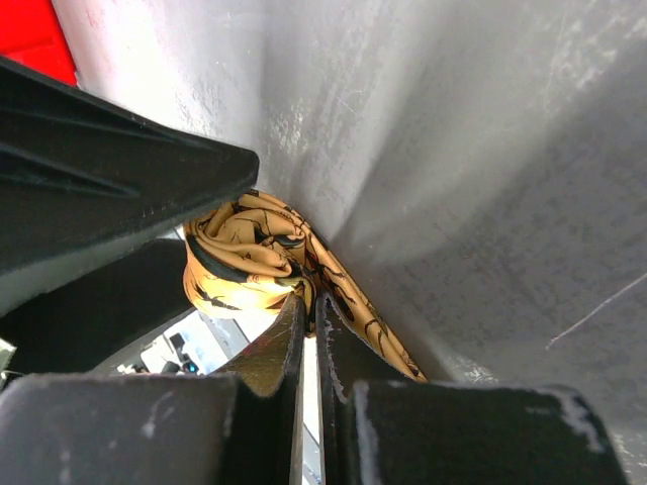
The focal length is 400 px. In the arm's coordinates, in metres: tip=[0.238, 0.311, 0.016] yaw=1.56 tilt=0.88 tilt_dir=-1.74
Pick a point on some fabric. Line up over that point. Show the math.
Fabric: pixel (255, 253)
Going straight down, the gripper lands at: (326, 290)
Error right in the image ≈ -0.010 m
Error up in the image ≈ 0.026 m
Image right, in the arm's axes = (cos(yaw), sin(yaw)) = (cos(1.56), sin(1.56)) = (0.011, 1.000)
Image up, in the arm's axes = (-sin(yaw), cos(yaw)) = (-1.000, 0.011)
Move = error right × image right + error up × image up = -0.010 × (0.011, 1.000) + 0.026 × (-1.000, 0.011) = (-0.026, -0.010) m
Goal = tip + move = (0.238, 0.311) + (-0.026, -0.010) = (0.212, 0.301) m
Distance to move = √((-0.026)² + (-0.010)²) = 0.028 m
Already lined up (within 0.02 m)? 0.028 ≥ 0.02, so no
